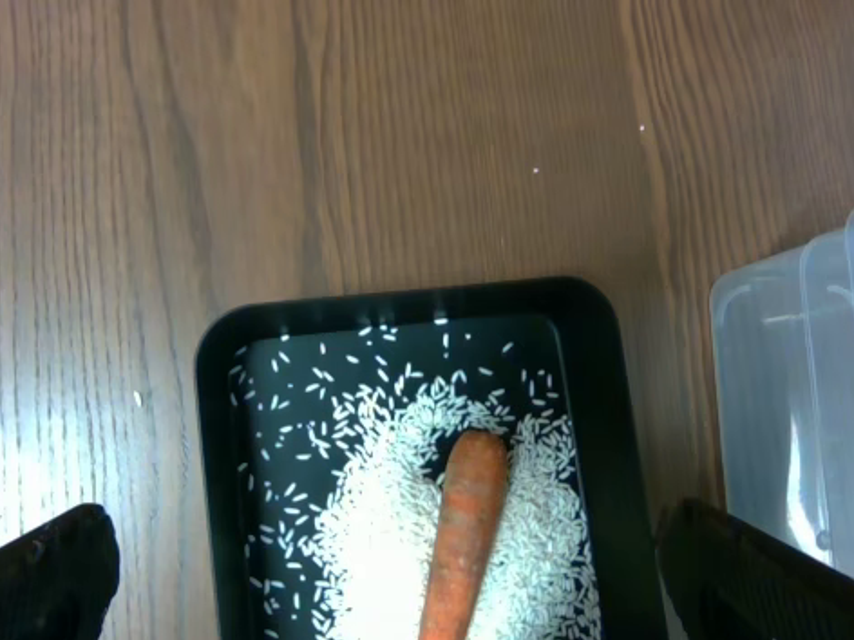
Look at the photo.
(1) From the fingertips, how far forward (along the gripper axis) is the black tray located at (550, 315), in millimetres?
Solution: 201 millimetres
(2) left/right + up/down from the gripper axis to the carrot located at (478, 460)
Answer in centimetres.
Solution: Right 4.3 centimetres, down 9.8 centimetres
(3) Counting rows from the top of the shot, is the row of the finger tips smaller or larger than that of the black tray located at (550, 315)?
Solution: Larger
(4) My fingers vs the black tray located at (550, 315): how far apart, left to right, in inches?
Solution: Right 3.4 inches
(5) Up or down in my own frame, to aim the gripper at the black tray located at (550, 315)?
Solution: Down
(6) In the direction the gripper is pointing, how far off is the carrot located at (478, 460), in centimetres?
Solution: 14.0 centimetres
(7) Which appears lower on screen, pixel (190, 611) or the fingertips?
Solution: Pixel (190, 611)
